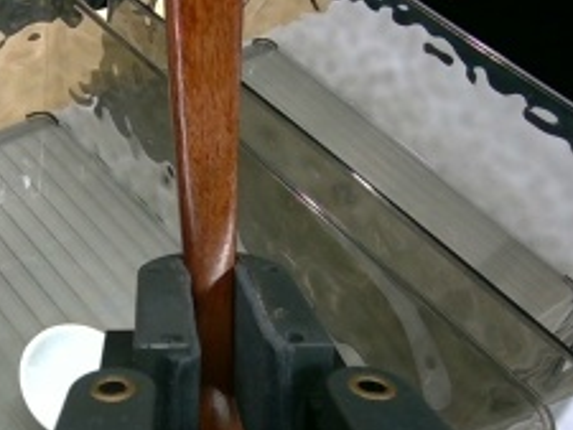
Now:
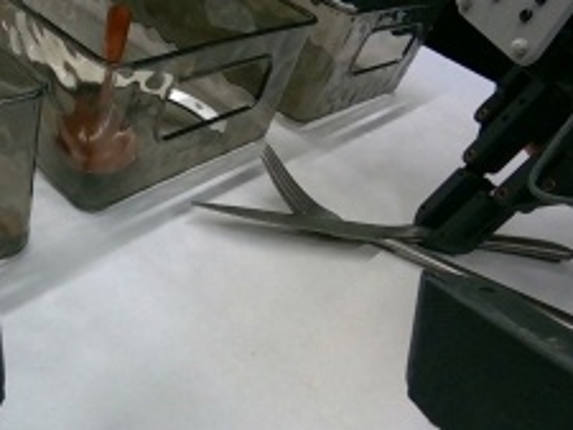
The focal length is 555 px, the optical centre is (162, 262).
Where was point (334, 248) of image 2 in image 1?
out of view
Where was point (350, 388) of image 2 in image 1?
out of view
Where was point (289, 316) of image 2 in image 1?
out of view
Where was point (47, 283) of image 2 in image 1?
out of view
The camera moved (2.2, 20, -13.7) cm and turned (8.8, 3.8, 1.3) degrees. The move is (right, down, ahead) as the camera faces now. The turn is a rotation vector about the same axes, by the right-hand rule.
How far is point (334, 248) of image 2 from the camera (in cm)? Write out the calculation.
In image 1: out of view, so can't triangulate
Estimated depth ≈ 28.6 cm
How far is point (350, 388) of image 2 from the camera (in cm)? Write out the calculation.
In image 1: out of view, so can't triangulate
Estimated depth ≈ 22.4 cm
